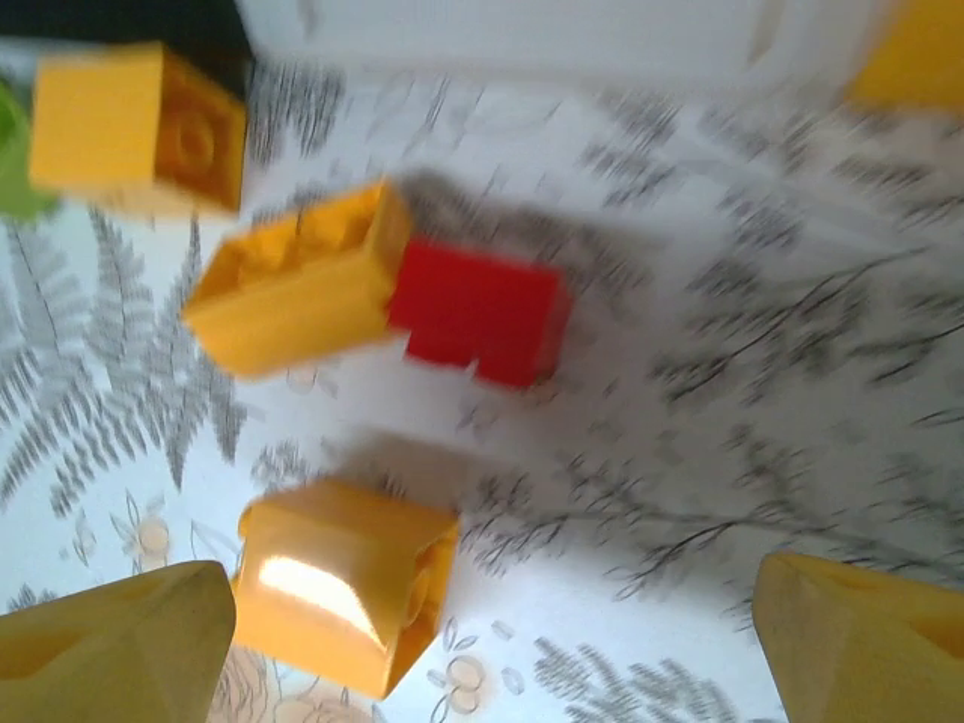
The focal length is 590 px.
(1) Facing the same way as the lens, would the orange-yellow lego located at (292, 292) be off to your right or left?
A. right
B. left
Solution: B
(2) Starting from the middle of the photo, should the arm slide right or left to touch the orange-yellow lego located at (292, 292)?
A. left
B. right
Solution: A
